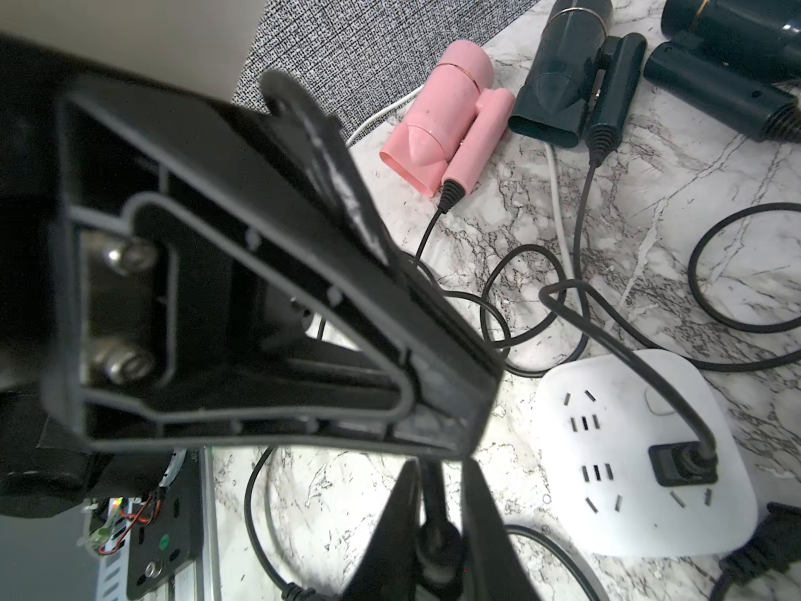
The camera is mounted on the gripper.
Q: To wedge a folded napkin into the gap between the pink blow dryer and the black plug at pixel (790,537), which side of the black plug should it go against, from the camera's view: left or right?
A: left
Q: Rotate the picture 270 degrees clockwise. Does the pink blow dryer end up above or below the white socket block at pixel (603,416)?
A: below
Q: Which side of the black plug is the white socket block at pixel (603,416) not on, right or left?
A: right
